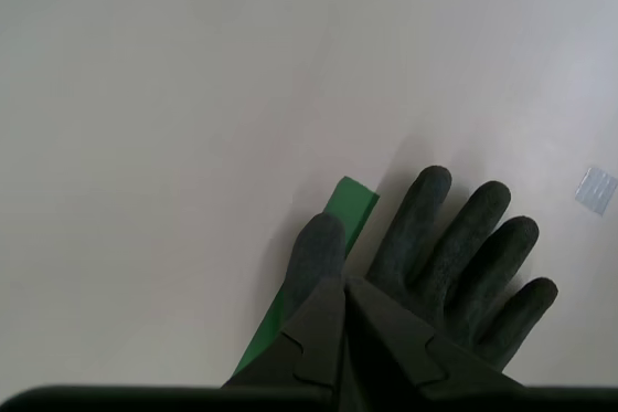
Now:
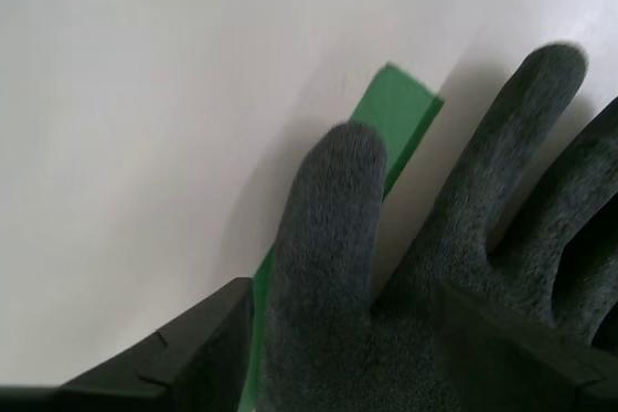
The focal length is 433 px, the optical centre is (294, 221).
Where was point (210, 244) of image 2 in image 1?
[244, 287]
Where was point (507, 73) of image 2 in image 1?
[411, 180]
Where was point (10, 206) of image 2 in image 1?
[126, 269]
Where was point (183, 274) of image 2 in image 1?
[228, 306]
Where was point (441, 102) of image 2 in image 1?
[377, 197]
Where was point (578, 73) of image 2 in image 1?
[445, 183]
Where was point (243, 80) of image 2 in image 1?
[262, 191]
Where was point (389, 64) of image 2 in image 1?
[345, 177]
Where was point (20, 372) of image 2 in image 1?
[127, 373]
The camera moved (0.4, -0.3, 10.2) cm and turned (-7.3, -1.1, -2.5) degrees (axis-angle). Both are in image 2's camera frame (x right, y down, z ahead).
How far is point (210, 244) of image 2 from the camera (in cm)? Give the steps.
Match in image 1: (244, 287)
Lens distortion: small
With the camera's turn undone = (244, 287) rotated by (7.3, 1.1, 2.5) degrees = (251, 229)
Shift in x = 251 − 210 = 41 px
Pixels from centre = 251 − 294 = -43 px
Depth = (focal length × move right − pixels from centre × move ahead) ÷ shift = (433 × 0.4 − (-43) × 10.2) ÷ 41 = (173.2 − (-438.6)) ÷ 41 = 611.8 ÷ 41 = 14.9 cm
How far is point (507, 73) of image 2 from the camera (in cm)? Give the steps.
Match in image 1: (411, 180)
Lens distortion: small
With the camera's turn undone = (411, 180) rotated by (7.3, 1.1, 2.5) degrees = (425, 128)
Shift in x = 425 − 507 = -82 px
Pixels from centre = 425 − 294 = 131 px
Depth = (focal length × move right − pixels from centre × move ahead) ÷ shift = (433 × 0.4 − 131 × 10.2) ÷ (-82) = (173.2 − 1336.2) ÷ (-82) = -1163 ÷ (-82) = 14.2 cm
